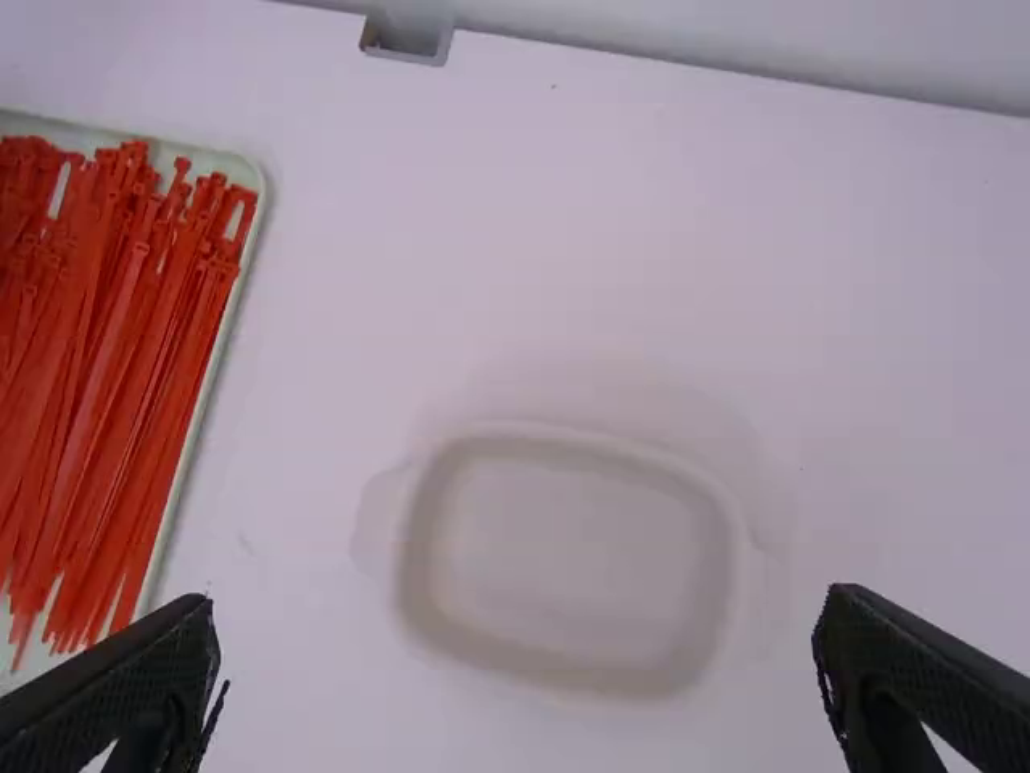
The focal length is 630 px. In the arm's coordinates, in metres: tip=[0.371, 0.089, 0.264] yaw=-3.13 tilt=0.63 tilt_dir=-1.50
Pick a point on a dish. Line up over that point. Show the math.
Dish: at (564, 549)
Going straight down, the gripper lands at: (546, 538)
Error right in the picture ~ 0.010 m
Error up in the picture ~ -0.007 m
Picture right, in the arm's axes = (cos(yaw), sin(yaw)) = (cos(-3.13), sin(-3.13)) = (-1.000, -0.012)
Picture up, in the arm's axes = (-sin(yaw), cos(yaw)) = (0.012, -1.000)
Move = error right * picture right + error up * picture up = 0.010 * (-1.000, -0.012) + (-0.007) * (0.012, -1.000) = (-0.010, 0.007) m
New position = tip + move = (0.371, 0.089) + (-0.010, 0.007) = (0.361, 0.096) m
Distance to move = sqrt((-0.010)**2 + 0.007**2) = 0.012 m
Already lined up (within 0.02 m)? 0.012 < 0.02, so yes
